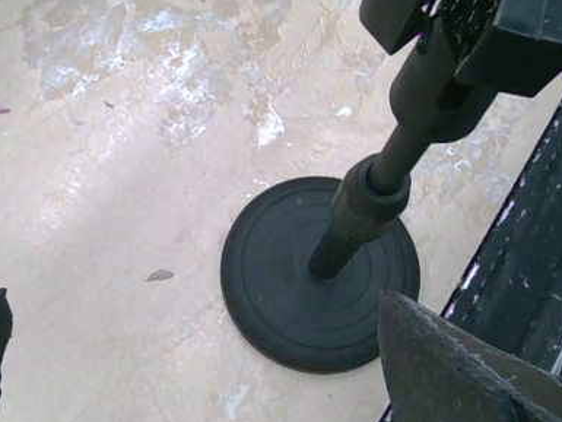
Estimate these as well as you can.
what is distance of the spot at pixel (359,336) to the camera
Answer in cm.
About 33.9 cm.

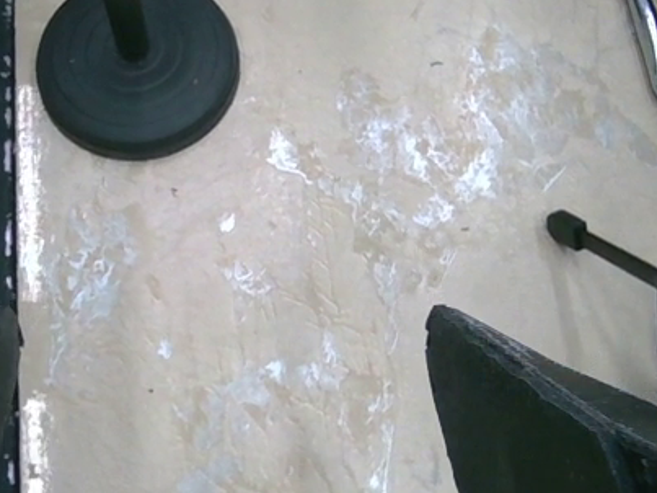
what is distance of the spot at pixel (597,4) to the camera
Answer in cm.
About 41.9 cm.

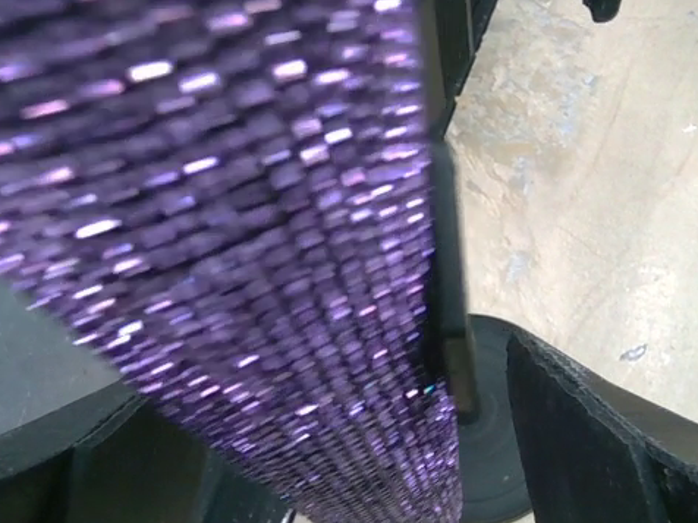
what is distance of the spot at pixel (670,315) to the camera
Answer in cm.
About 33.0 cm.

